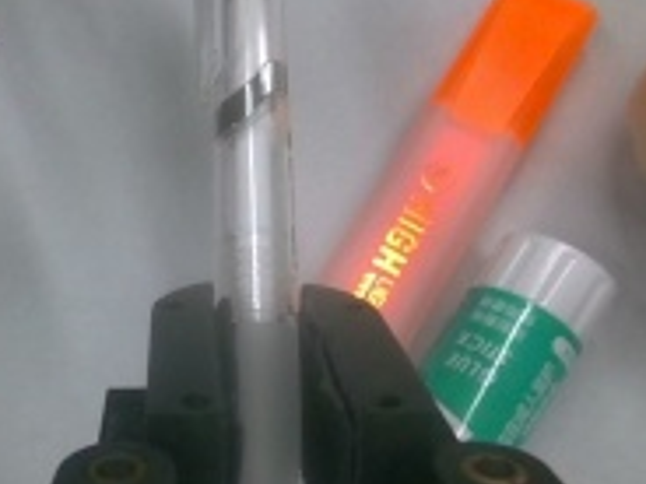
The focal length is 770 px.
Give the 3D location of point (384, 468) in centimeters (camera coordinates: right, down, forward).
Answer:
(0.6, 2.1, 7.3)

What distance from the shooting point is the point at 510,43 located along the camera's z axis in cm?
18.6

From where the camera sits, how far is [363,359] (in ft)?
0.278

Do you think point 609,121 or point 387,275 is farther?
point 609,121

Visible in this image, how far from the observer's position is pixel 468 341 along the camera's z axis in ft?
0.505

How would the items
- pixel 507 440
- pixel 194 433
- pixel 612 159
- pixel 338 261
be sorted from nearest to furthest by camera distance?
pixel 194 433 < pixel 507 440 < pixel 338 261 < pixel 612 159

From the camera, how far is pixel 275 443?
0.086 meters

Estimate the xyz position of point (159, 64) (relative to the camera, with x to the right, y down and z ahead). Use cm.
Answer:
(-4.3, -4.6, 20.0)

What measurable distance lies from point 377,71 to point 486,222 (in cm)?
4.7

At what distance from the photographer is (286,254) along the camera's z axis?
91mm

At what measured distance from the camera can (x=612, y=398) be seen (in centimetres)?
17.3

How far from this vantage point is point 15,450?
16.5 centimetres

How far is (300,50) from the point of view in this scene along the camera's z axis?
0.661 feet

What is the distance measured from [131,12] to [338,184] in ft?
0.246

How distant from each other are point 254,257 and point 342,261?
82mm

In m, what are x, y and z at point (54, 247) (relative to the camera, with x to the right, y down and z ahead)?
(-0.066, 0.001, 0.182)

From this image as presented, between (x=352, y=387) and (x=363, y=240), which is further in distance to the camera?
(x=363, y=240)

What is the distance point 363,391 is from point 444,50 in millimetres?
140

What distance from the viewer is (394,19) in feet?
0.672

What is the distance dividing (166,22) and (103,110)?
30 mm

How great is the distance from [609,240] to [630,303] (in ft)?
0.049

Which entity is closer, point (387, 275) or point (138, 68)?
point (387, 275)

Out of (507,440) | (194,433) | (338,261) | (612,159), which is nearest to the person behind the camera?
(194,433)
